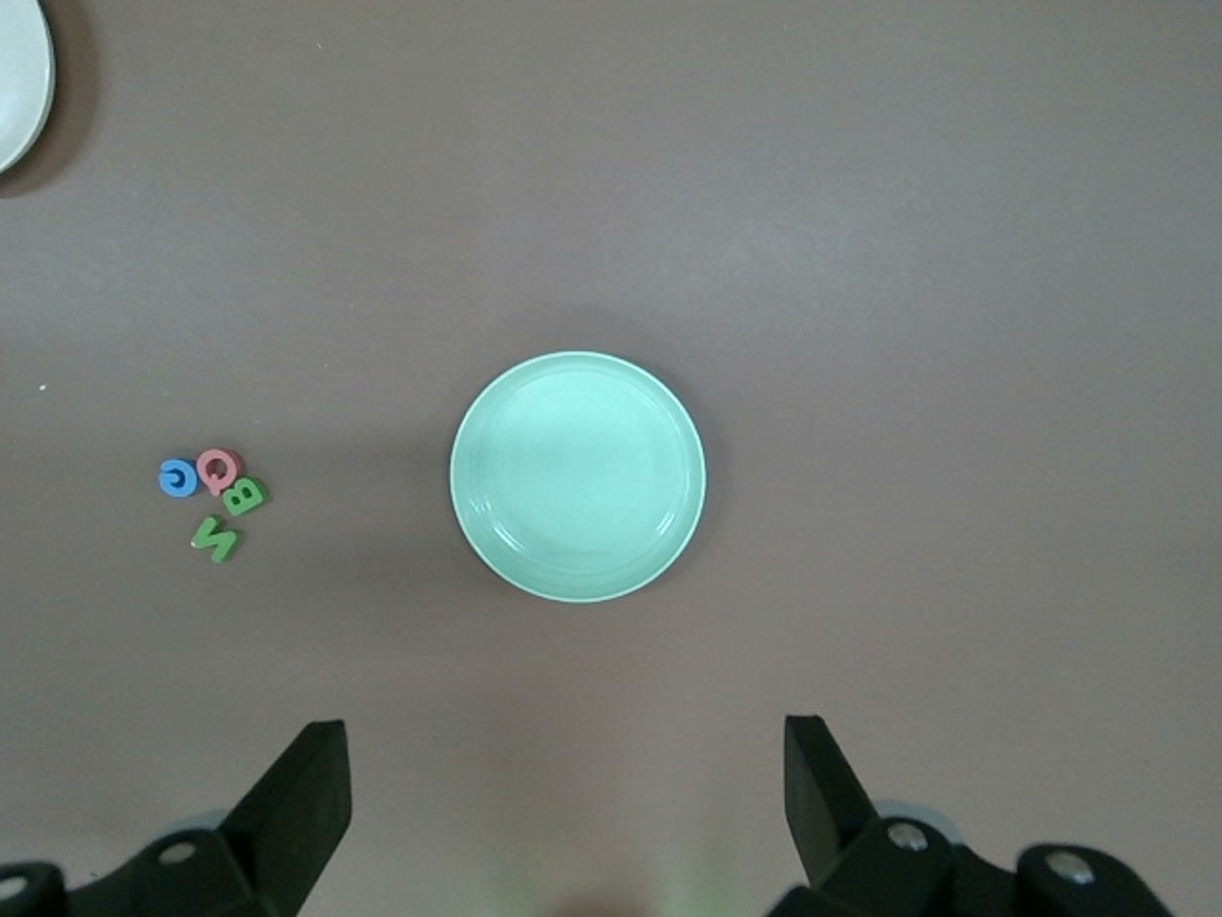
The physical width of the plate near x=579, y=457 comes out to 19.7 cm.
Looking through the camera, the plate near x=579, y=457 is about 59.2 cm away.
